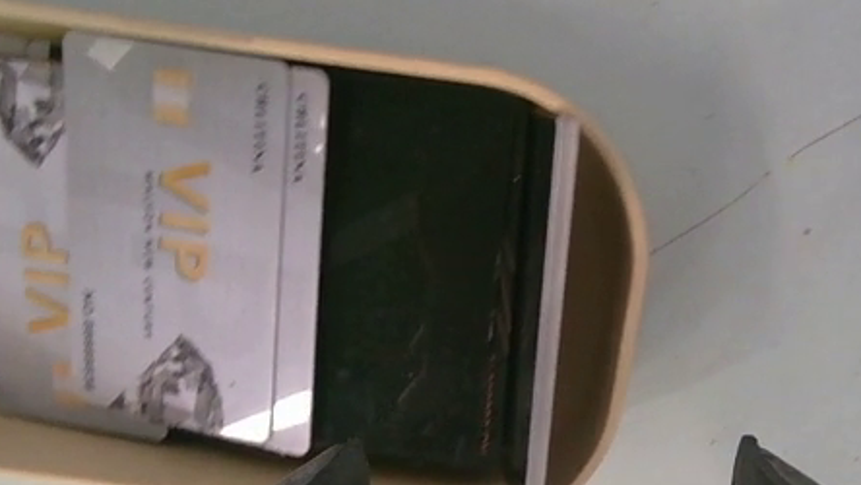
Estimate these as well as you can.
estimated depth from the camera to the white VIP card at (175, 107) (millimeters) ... 175
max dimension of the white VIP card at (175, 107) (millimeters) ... 84
